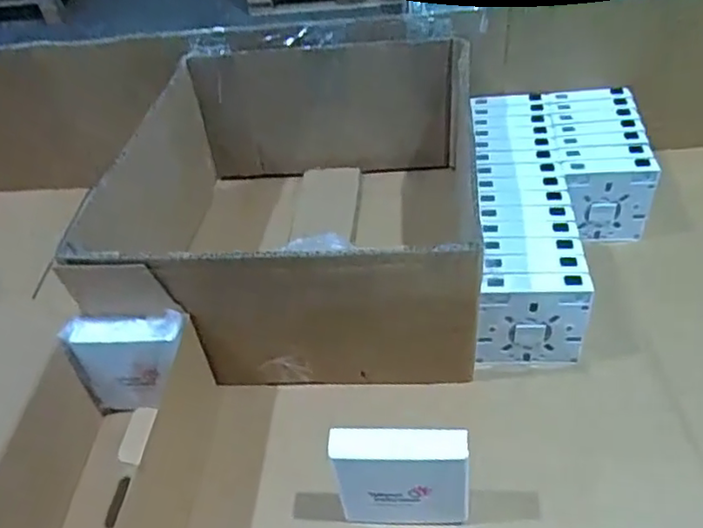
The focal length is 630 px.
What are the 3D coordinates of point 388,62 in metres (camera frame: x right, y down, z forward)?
(0.039, -0.214, 0.666)

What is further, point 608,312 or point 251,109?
point 251,109

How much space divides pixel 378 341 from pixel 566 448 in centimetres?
16.3

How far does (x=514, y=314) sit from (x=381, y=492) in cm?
17.7

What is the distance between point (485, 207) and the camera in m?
0.555

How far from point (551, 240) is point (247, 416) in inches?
11.63

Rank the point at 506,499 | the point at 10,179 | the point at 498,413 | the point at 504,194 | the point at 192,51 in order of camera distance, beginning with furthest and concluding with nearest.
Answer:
the point at 10,179, the point at 192,51, the point at 504,194, the point at 498,413, the point at 506,499

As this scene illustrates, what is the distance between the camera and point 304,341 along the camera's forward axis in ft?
1.676

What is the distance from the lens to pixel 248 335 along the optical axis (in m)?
0.500

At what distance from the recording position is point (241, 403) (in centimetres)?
54.4

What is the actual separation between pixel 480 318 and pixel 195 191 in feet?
1.236

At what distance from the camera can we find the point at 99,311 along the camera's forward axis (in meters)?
0.503

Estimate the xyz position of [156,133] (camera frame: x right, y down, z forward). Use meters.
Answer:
(-0.189, -0.126, 0.608)

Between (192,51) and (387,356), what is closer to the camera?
(387,356)

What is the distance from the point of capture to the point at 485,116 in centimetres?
66.2

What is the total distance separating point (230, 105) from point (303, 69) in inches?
3.66

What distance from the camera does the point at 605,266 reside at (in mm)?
614

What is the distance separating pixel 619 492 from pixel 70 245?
0.434 metres

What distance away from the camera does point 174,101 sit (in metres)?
0.642

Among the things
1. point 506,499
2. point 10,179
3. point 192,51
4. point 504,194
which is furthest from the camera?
point 10,179

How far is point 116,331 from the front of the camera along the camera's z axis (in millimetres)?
470

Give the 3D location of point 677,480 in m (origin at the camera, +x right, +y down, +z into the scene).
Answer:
(0.229, 0.152, 0.441)
